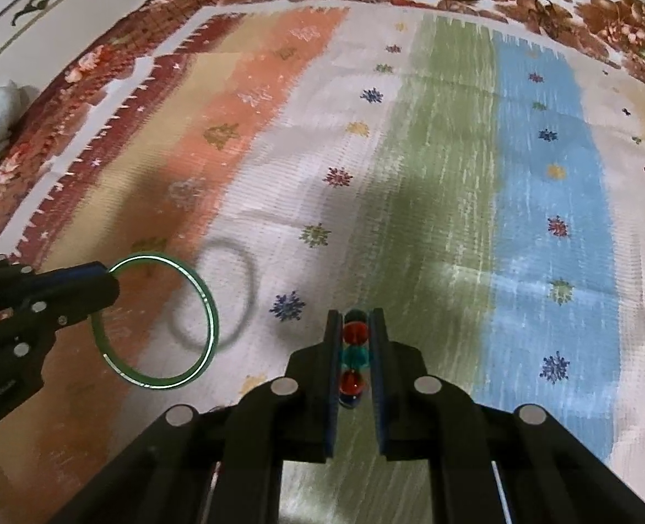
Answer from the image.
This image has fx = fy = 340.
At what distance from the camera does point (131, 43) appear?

It's roughly 47.0 cm from the lens.

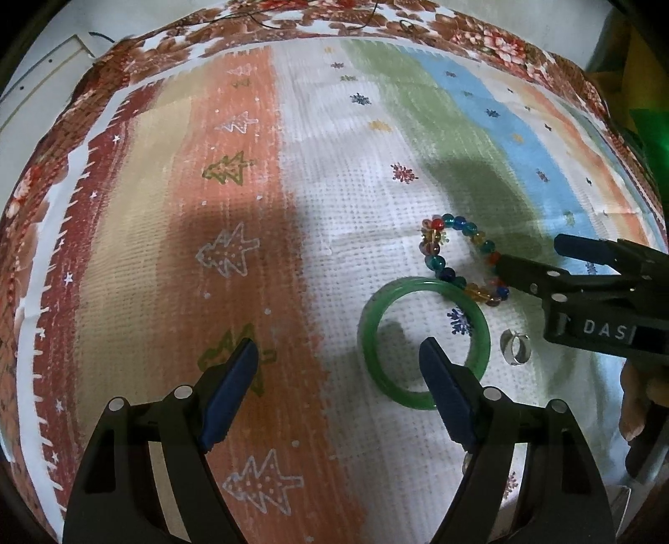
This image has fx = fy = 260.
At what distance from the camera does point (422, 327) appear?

It's roughly 13.7 cm from the lens.

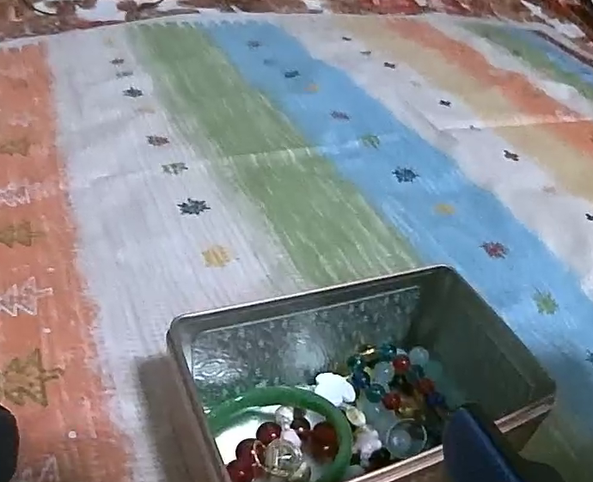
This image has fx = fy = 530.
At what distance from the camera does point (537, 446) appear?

It's roughly 24.8 cm from the lens.

